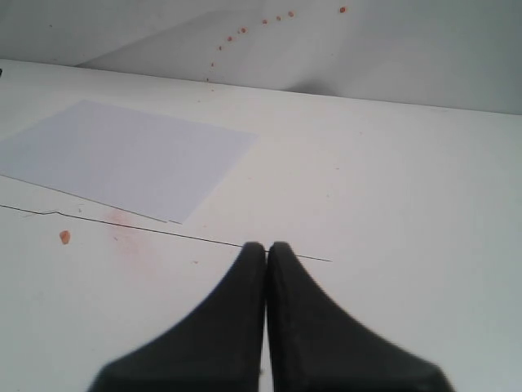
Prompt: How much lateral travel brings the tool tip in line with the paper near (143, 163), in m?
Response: 0.141 meters to the left

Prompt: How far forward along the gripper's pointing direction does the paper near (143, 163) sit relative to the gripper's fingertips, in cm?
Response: about 37.4 centimeters

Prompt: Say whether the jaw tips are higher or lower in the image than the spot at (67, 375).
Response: higher

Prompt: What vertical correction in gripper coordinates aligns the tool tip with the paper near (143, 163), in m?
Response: 0.081 meters down

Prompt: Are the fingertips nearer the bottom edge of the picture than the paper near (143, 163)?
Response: yes

